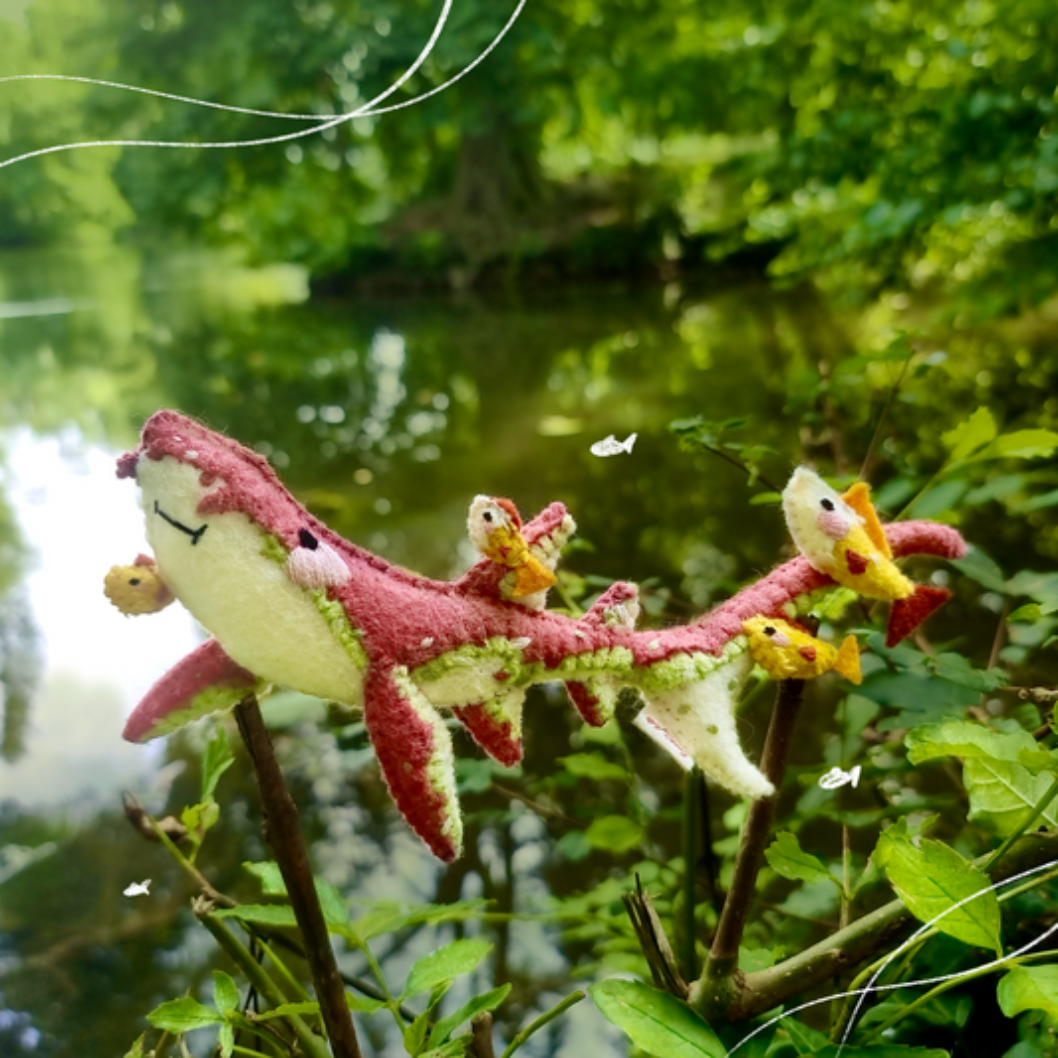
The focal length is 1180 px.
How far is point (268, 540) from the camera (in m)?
0.284
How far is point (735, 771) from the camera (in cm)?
31.5
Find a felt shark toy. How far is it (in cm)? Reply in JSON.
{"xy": [421, 632], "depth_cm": 29.8}
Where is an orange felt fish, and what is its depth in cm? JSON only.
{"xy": [854, 548], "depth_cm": 30.6}
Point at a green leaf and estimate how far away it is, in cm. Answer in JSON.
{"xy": [656, 1021], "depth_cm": 30.1}
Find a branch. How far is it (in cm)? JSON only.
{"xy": [747, 862], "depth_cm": 34.5}
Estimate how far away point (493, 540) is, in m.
0.295
